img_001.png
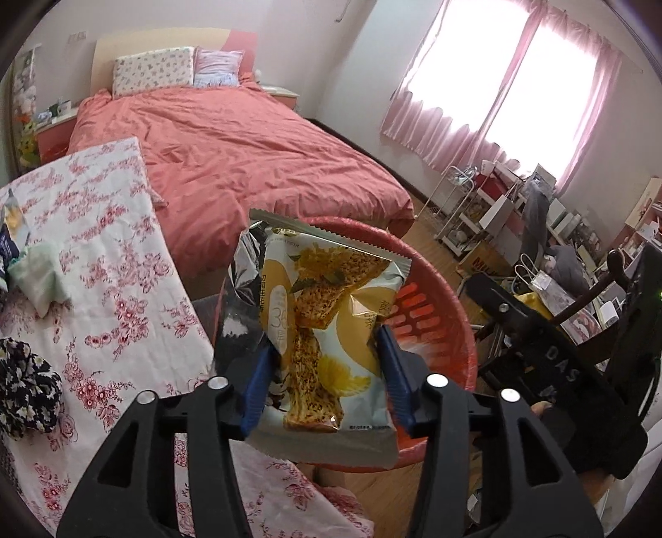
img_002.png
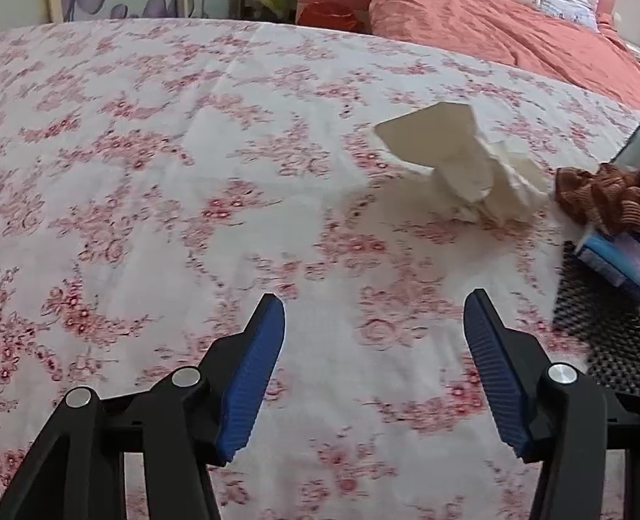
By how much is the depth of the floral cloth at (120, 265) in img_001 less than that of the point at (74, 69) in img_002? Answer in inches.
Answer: 6.2 inches
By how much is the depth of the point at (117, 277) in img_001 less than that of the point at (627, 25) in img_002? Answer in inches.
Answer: 60.7 inches
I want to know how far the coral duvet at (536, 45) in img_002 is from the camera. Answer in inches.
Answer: 47.2 inches
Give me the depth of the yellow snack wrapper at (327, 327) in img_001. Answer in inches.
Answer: 4.3 inches
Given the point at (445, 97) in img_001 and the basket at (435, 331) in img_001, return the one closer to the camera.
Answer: the basket at (435, 331) in img_001
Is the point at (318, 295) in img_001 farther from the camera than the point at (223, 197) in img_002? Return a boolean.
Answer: false
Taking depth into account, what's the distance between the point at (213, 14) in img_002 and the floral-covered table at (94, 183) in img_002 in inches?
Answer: 78.5 inches
